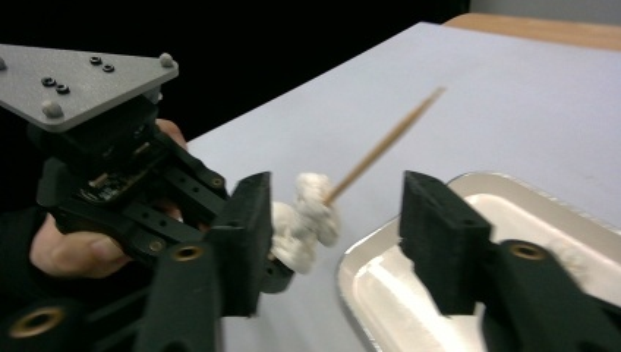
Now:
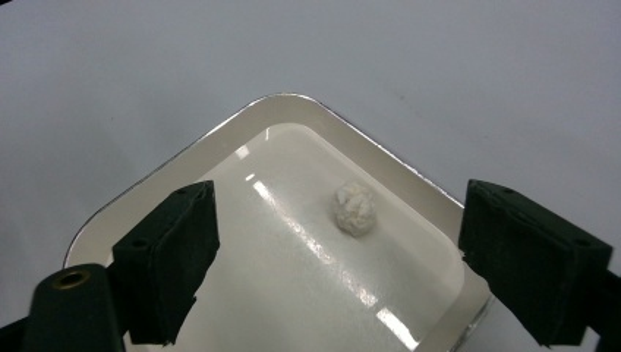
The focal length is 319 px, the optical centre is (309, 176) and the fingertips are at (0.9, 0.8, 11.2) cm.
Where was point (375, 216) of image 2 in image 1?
[588, 269]
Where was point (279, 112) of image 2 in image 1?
[477, 185]
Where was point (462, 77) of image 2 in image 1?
out of view
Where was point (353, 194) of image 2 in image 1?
[565, 248]
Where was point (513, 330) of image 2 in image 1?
out of view
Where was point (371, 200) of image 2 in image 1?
[581, 254]
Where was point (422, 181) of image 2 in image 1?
out of view
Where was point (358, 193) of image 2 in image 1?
[569, 248]
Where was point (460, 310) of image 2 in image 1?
out of view
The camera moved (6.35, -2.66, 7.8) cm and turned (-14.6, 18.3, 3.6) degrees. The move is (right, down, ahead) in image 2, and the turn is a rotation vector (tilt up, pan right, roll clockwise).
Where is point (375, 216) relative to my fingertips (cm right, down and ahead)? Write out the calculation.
Match in image 1: (588, 269)
Lens distortion: small
Corrected for the turn = (588, 269) rotated by (14.6, -18.3, -3.6) degrees = (440, 165)
Parallax in x = 440 − 375 = 65 px
Pixels from centre = 440 − 309 = 131 px
Depth = (focal length × move right − pixels from centre × move ahead) ÷ parallax = (319 × 6.35 − 131 × 7.8) ÷ 65 = (2025.65 − 1021.8) ÷ 65 = 1003.85 ÷ 65 = 15.4 cm
Right of the camera = (x − centre x) × depth ÷ focal length = (375 − 309) × 15.4 ÷ 319 = 3.2 cm
Down from the camera = (y − centre y) × depth ÷ focal length = (216 − 176) × 15.4 ÷ 319 = 1.9 cm
Offset = (right, down, depth) − fingertips = (3.2, 1.9, 15.4) − (0.9, 0.8, 11.2) = (2.3, 1.1, 4.2) cm
Would closing now pinch that exact spot? no
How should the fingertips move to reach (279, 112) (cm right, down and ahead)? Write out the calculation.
Match in image 1: (477, 185)
Lens distortion: small
Corrected for the turn = (477, 185) rotated by (14.6, -18.3, -3.6) degrees = (362, 98)
Parallax in x = 362 − 279 = 83 px
Pixels from centre = 362 − 309 = 53 px
Depth = (focal length × move right − pixels from centre × move ahead) ÷ parallax = (319 × 6.35 − 53 × 7.8) ÷ 83 = (2025.65 − 413.4) ÷ 83 = 1612.25 ÷ 83 = 19.4 cm
Right of the camera = (x − centre x) × depth ÷ focal length = (279 − 309) × 19.4 ÷ 319 = -1.8 cm
Down from the camera = (y − centre y) × depth ÷ focal length = (112 − 176) × 19.4 ÷ 319 = -3.9 cm
Offset = (right, down, depth) − fingertips = (-1.8, -3.9, 19.4) − (0.9, 0.8, 11.2) = (-2.7, -4.7, 8.2) cm
Would closing now pinch that exact spot? no
